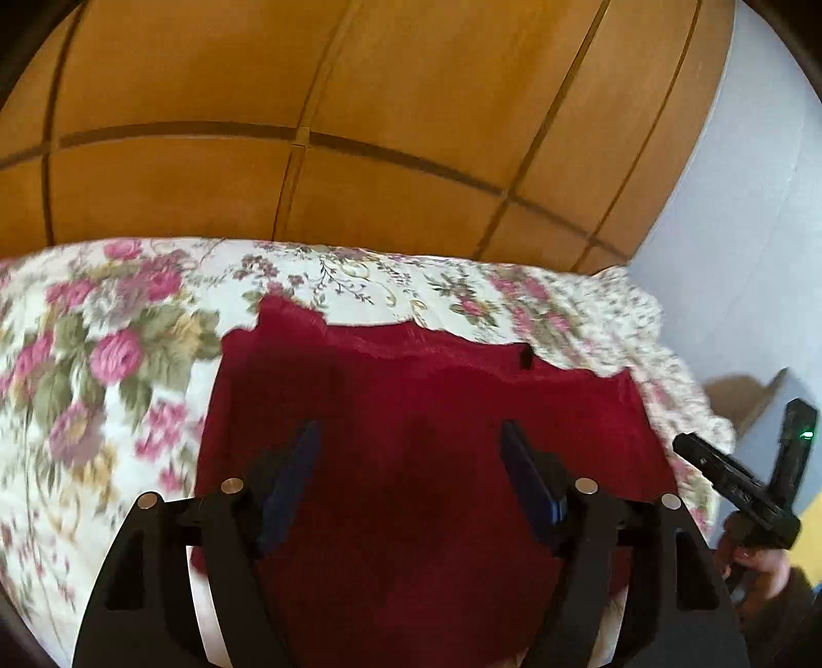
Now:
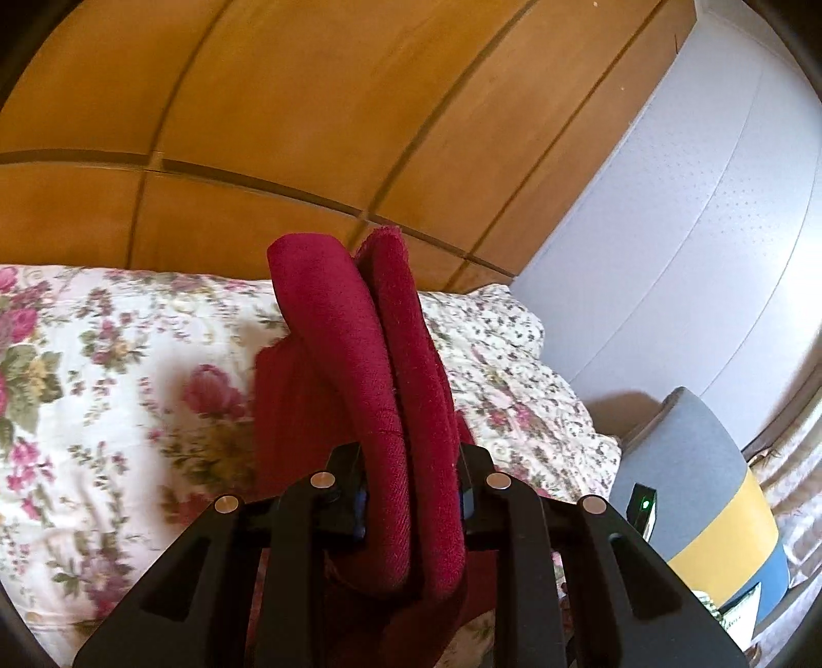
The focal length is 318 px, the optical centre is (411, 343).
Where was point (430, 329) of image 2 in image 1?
[569, 306]
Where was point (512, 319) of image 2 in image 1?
[634, 300]
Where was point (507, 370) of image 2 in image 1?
[636, 349]
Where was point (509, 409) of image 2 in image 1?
[645, 383]
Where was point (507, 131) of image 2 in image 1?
[617, 114]
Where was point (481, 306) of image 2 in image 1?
[606, 287]
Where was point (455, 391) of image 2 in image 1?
[603, 364]
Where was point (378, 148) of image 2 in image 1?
[515, 130]
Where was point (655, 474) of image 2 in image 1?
[762, 457]
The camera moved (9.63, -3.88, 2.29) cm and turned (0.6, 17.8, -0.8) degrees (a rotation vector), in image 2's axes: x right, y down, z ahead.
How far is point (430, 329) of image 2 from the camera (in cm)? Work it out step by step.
In image 1: (569, 306)
Lens distortion: too large to triangulate
Estimated depth ≈ 66.3 cm
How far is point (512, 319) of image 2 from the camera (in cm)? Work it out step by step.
In image 1: (634, 300)
Lens distortion: too large to triangulate
Estimated depth ≈ 93.8 cm
